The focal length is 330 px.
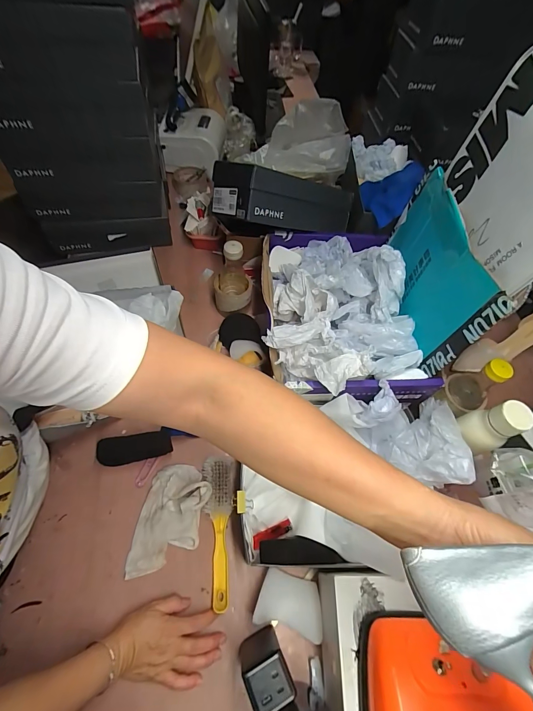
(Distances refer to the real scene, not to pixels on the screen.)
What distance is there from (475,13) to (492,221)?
703 mm

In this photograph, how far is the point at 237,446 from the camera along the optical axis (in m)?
0.280

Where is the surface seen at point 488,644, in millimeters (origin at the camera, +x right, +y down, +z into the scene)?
(129, 168, 190)

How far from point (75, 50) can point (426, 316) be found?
2.391 feet

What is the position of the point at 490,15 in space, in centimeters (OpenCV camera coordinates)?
(53.2, -80.8, 77.6)

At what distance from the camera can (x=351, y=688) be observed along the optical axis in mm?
401

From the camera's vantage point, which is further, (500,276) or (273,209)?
(273,209)

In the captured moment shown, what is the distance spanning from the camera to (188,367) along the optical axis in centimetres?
25.6

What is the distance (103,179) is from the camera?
713 millimetres

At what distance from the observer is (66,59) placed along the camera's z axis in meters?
0.516

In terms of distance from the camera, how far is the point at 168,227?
33.34 inches

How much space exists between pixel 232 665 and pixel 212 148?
1.138m

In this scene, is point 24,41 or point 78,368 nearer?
point 78,368

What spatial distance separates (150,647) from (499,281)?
0.700 meters

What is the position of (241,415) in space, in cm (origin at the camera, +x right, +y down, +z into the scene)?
(-2.1, 4.8, 26.4)

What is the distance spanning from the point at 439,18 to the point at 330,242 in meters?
0.579

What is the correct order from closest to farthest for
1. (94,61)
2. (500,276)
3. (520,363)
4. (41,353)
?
(41,353)
(500,276)
(94,61)
(520,363)

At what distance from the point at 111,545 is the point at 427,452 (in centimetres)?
54.1

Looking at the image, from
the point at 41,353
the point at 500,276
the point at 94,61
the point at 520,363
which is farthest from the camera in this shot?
the point at 520,363

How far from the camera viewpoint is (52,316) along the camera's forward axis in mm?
200

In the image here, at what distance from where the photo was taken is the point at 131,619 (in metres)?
0.473

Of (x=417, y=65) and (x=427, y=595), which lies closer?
(x=427, y=595)

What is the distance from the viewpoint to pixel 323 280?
2.041 feet
